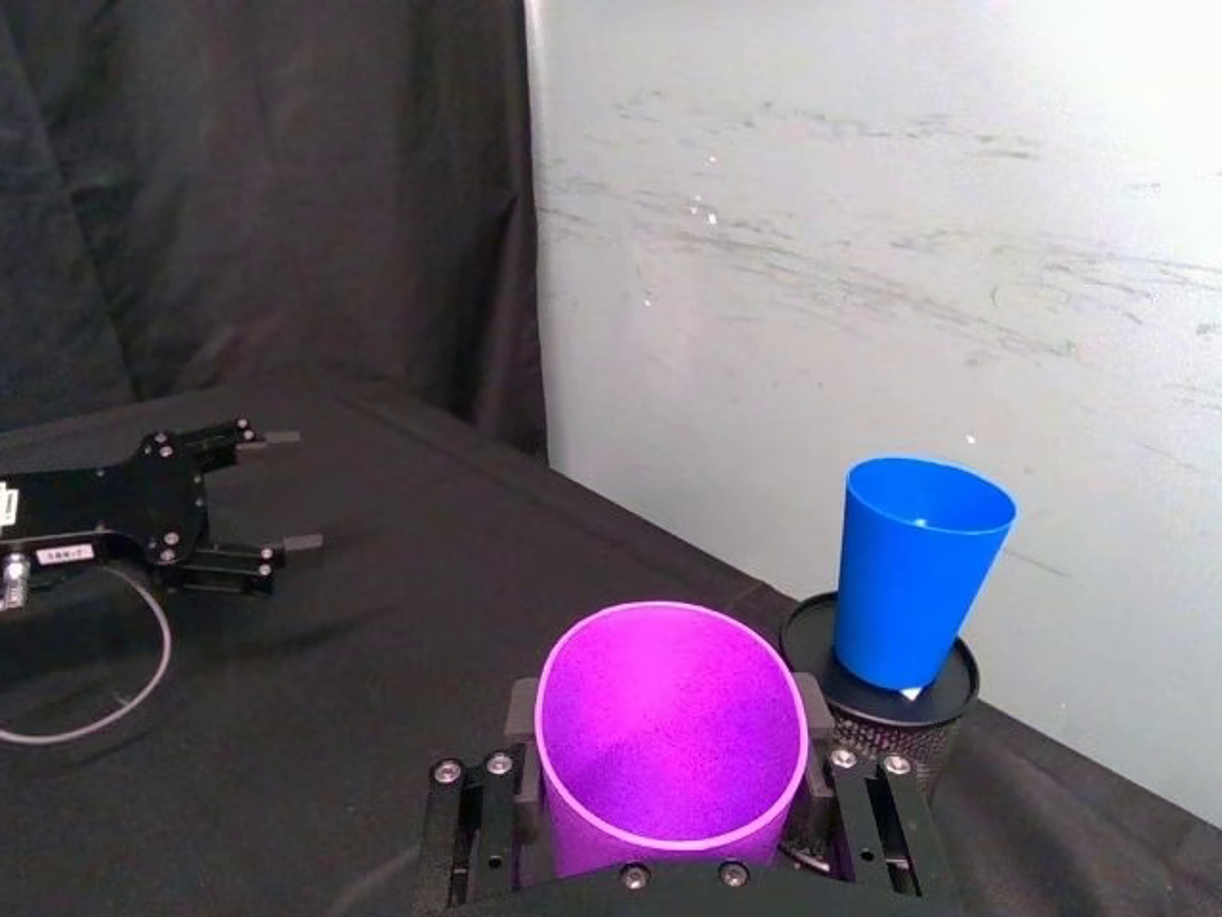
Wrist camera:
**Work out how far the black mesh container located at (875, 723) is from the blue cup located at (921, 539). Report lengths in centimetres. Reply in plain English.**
About 7.8 cm, straight-line.

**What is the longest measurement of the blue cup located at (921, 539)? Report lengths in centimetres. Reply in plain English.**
9.5 cm, roughly.

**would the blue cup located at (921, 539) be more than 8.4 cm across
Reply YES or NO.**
NO

